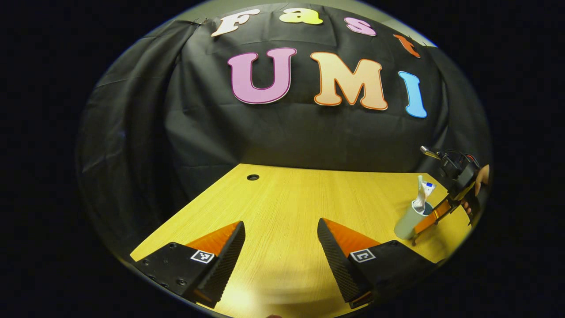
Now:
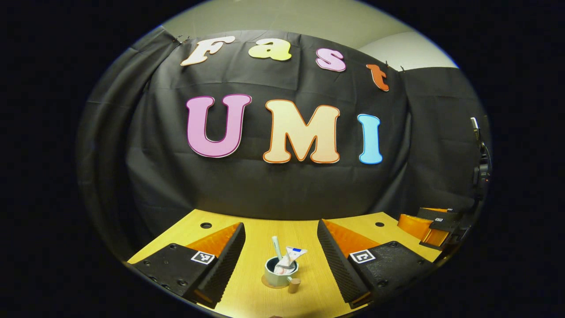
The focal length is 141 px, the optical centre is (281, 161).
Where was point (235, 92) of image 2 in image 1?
[278, 47]
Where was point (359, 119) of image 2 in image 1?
[401, 75]
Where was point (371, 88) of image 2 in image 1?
[405, 53]
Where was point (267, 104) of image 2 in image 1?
[312, 55]
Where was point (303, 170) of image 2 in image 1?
[354, 115]
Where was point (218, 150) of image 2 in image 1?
[267, 96]
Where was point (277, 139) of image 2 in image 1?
[326, 84]
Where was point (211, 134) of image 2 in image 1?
[258, 83]
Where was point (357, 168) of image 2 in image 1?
[405, 119]
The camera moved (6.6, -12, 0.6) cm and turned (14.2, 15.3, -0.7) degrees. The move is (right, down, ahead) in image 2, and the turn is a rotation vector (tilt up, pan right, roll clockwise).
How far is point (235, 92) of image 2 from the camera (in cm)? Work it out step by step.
In image 1: (278, 47)
Lens distortion: too large to triangulate
Estimated depth ≈ 56.3 cm
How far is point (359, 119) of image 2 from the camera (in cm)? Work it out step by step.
In image 1: (401, 75)
Lens distortion: too large to triangulate
Estimated depth ≈ 61.4 cm
